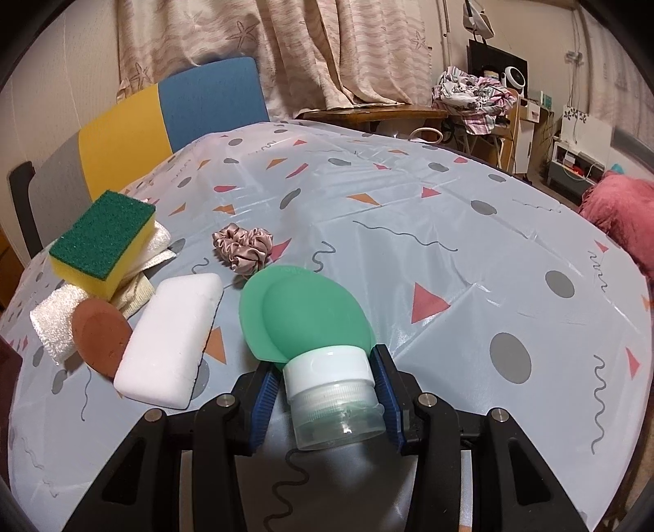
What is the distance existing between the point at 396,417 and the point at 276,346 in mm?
53

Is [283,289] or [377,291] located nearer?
[283,289]

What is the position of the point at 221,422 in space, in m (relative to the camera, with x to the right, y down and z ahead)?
(-0.031, 0.041, 0.063)

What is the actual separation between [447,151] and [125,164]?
980 millimetres

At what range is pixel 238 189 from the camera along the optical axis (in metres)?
0.301

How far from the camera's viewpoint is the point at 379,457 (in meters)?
0.086

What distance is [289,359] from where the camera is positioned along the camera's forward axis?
0.095m

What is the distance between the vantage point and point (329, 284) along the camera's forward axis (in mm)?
112

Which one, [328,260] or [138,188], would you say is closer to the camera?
[328,260]

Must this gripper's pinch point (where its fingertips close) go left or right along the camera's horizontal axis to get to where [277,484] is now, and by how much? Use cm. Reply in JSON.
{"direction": "left", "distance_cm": 2.1}

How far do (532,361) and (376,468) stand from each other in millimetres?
104

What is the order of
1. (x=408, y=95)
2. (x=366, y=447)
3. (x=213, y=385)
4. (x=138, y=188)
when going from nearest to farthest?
(x=366, y=447) < (x=213, y=385) < (x=138, y=188) < (x=408, y=95)

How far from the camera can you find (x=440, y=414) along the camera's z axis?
2.60 inches

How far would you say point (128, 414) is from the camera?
105mm

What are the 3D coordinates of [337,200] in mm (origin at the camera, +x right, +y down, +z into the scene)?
(12, -84, 240)

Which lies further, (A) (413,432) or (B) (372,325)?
(B) (372,325)

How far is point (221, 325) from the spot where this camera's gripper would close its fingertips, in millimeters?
73

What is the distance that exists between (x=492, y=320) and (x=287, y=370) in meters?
0.122

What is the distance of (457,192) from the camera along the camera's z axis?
0.247m

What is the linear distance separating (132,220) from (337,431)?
0.717ft

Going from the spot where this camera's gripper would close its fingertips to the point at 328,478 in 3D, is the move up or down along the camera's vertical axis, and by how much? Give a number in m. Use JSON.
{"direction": "down", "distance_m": 0.043}

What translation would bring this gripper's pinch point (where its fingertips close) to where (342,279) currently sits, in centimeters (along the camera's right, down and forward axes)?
(1.1, -4.1, 3.6)

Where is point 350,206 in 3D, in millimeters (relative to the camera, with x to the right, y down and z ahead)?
(24, -75, 231)

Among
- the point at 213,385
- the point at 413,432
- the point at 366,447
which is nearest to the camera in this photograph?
the point at 413,432

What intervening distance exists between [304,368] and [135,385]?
10.8 cm

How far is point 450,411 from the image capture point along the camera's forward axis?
0.219 feet

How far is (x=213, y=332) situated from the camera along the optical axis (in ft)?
0.491
